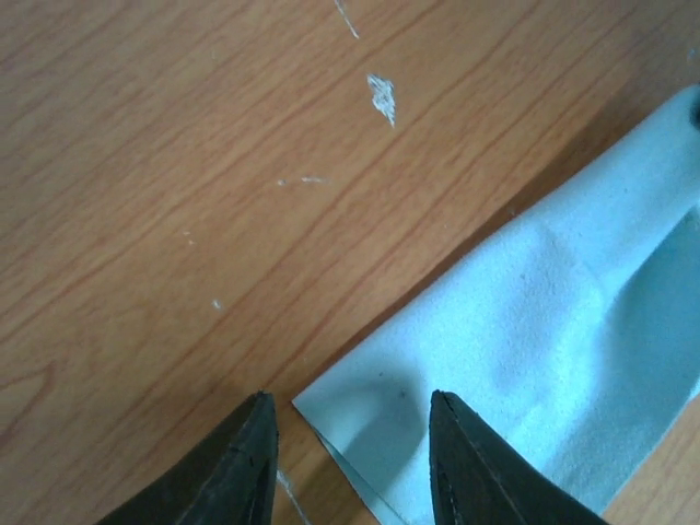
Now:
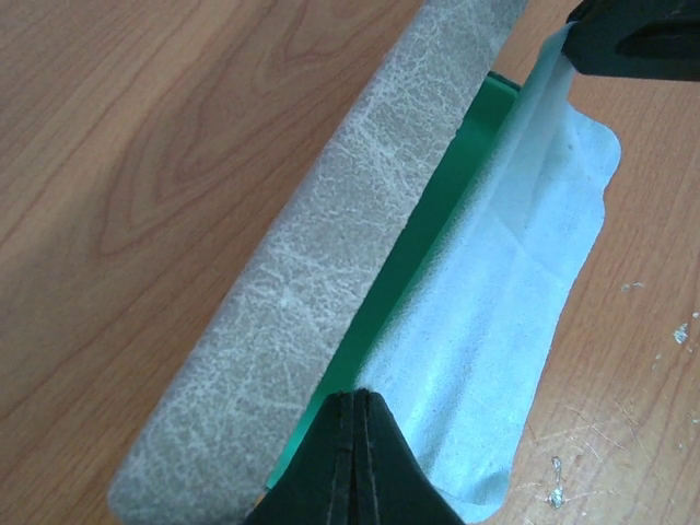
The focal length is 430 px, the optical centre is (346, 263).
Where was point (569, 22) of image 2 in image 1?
moved
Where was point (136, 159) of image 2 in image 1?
out of view
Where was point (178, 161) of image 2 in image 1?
out of view
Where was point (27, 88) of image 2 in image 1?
out of view
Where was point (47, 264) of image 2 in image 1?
out of view
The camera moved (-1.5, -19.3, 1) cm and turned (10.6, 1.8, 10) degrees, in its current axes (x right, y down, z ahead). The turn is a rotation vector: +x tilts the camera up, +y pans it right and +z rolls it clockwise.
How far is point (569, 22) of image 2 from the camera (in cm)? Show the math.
Same point in image 1: it moved, so can't triangulate
Depth ≈ 12.8 cm
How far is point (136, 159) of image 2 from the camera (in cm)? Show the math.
Same point in image 1: out of view, so can't triangulate
Depth ≈ 14.6 cm
